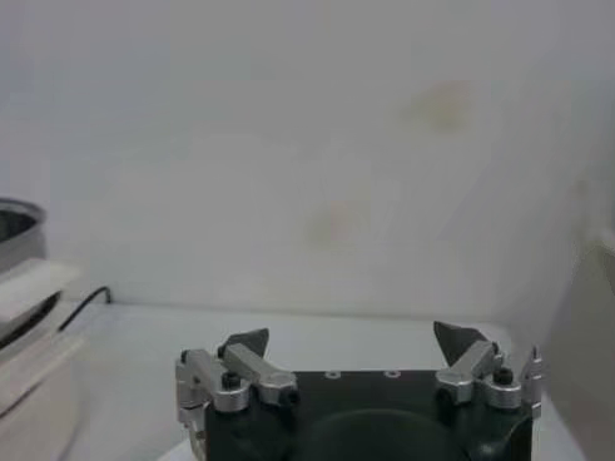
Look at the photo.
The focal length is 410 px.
Which one is closer up, point (580, 78) or point (87, 189)?
[a] point (87, 189)
[b] point (580, 78)
Answer:
[b]
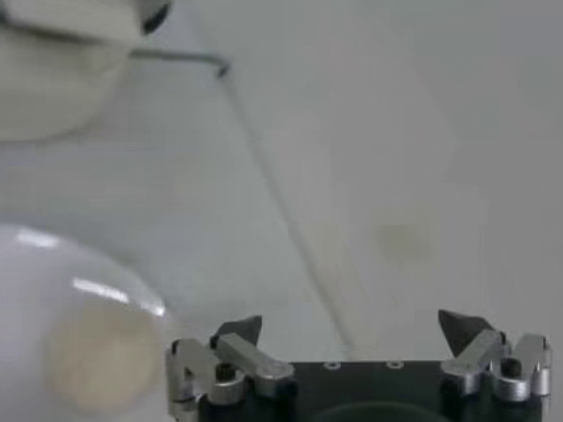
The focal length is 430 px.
Which one is closer up, point (317, 249) or point (53, 420)?
[a] point (317, 249)
[b] point (53, 420)
Answer:
[b]
